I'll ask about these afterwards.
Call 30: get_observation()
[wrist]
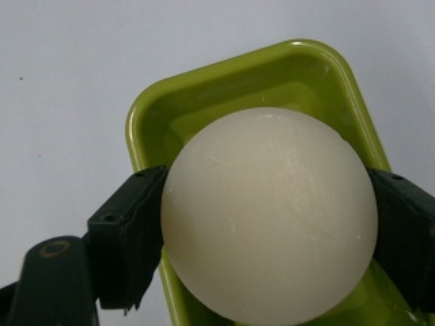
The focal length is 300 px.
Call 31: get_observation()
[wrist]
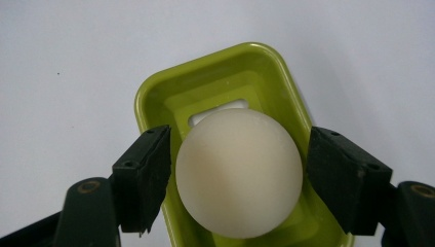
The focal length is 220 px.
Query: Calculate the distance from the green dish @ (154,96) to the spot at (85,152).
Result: Approximately 7.3 cm
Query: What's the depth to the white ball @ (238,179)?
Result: Approximately 10.4 cm
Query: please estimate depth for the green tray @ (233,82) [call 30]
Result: Approximately 12.1 cm
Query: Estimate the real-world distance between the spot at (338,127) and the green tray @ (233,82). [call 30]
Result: Approximately 4.7 cm
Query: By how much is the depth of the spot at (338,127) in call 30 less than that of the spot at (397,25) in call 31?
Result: 4.8 cm
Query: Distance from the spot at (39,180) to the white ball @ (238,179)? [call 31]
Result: Approximately 14.8 cm
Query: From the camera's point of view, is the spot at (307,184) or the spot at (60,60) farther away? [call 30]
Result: The spot at (60,60)
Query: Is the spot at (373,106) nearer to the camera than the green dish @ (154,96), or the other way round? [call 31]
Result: The green dish @ (154,96)
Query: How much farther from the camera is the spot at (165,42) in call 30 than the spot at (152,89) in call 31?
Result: 3.2 cm
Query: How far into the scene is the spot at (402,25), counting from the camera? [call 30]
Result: Approximately 14.6 cm
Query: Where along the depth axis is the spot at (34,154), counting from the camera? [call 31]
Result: Approximately 16.3 cm
